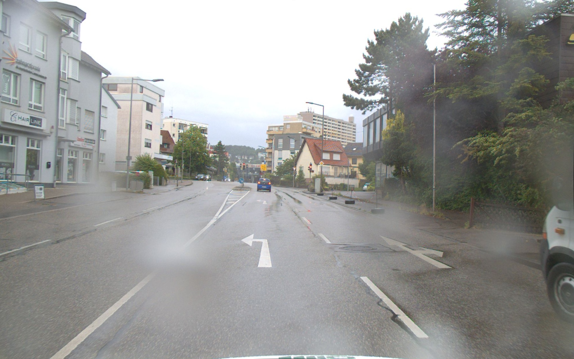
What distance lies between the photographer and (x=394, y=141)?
99.2ft

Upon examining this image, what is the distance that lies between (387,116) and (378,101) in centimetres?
449

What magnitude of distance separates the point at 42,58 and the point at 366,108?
2205cm

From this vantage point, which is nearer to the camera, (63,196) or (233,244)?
(233,244)

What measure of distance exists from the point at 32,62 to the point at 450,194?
2404 centimetres

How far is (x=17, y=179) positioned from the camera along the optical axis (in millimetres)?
26846

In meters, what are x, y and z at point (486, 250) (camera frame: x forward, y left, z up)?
(10.11, -4.07, -1.47)

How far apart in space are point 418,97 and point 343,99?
15216 millimetres

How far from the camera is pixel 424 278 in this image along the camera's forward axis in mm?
7431

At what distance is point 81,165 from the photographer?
126 ft

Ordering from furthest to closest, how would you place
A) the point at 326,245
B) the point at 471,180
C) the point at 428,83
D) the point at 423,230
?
the point at 428,83
the point at 471,180
the point at 423,230
the point at 326,245

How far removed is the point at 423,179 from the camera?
30.2 meters

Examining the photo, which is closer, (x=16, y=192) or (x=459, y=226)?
(x=459, y=226)

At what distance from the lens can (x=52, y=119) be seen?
29.6m

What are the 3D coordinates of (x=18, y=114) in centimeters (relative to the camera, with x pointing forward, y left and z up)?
(2644, 1495, 324)

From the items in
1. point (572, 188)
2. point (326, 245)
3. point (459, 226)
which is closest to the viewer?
point (572, 188)

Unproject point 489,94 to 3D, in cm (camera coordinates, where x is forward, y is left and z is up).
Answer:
(1828, -748, 296)

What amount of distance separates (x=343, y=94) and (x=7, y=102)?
22.6m

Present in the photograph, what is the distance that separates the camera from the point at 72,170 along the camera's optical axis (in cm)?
3811

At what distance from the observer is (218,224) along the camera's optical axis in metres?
15.2

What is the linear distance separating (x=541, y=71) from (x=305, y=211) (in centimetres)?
1148

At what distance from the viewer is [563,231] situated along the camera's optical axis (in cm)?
547
